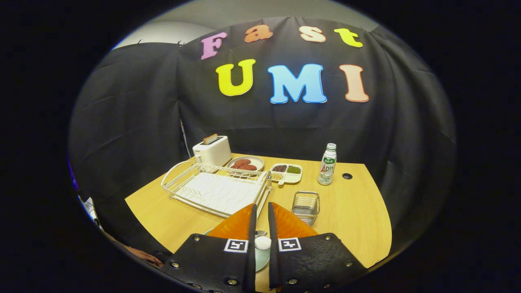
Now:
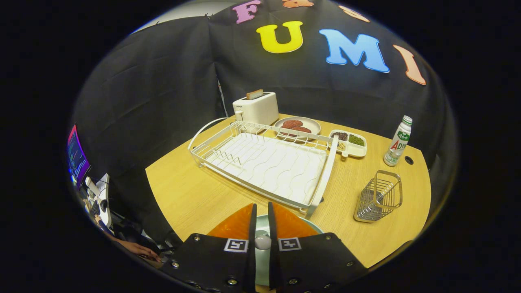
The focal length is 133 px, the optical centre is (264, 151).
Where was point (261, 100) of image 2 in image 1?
[215, 145]
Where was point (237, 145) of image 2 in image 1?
[197, 182]
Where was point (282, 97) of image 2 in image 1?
[234, 138]
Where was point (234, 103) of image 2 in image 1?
[194, 148]
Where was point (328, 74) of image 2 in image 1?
[272, 113]
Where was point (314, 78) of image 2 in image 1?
[259, 120]
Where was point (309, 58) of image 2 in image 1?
[256, 99]
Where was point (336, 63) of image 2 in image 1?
[278, 102]
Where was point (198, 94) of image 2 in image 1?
[164, 133]
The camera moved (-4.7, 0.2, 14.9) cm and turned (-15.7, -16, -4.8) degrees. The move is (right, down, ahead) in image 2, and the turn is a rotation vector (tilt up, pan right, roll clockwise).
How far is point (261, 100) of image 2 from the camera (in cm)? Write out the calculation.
Match in image 1: (215, 145)
Lens distortion: too large to triangulate
Depth ~ 49.9 cm
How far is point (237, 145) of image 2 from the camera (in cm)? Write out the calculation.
Match in image 1: (197, 182)
Lens distortion: too large to triangulate
Depth ~ 49.3 cm
